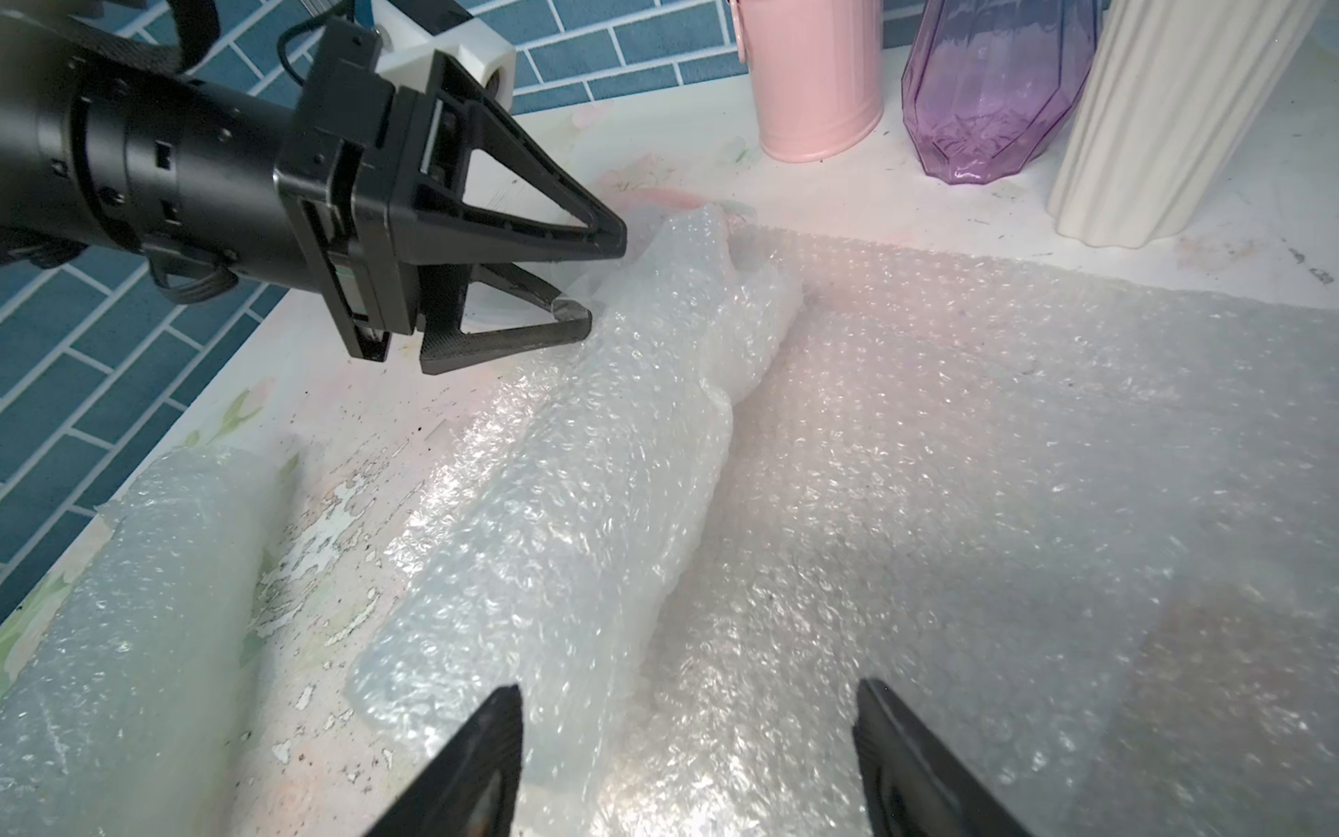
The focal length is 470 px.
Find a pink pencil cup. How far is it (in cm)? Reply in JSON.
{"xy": [811, 44], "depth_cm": 29.0}
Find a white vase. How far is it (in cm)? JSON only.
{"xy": [1192, 59], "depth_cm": 17.3}
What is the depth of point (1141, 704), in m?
0.153
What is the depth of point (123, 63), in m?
0.140
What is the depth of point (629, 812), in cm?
18.6
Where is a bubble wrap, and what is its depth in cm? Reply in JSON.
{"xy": [123, 704], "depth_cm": 23.3}
